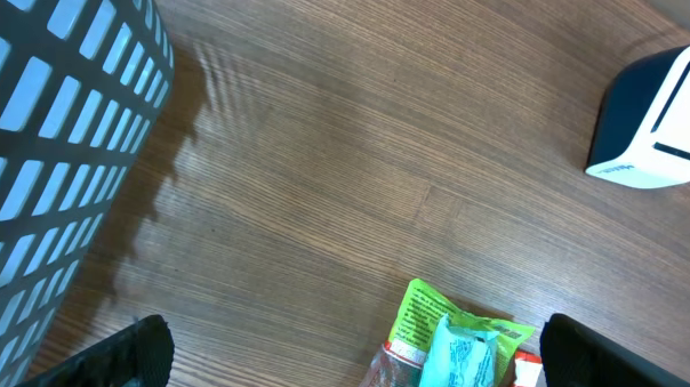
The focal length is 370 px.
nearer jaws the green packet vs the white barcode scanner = The green packet
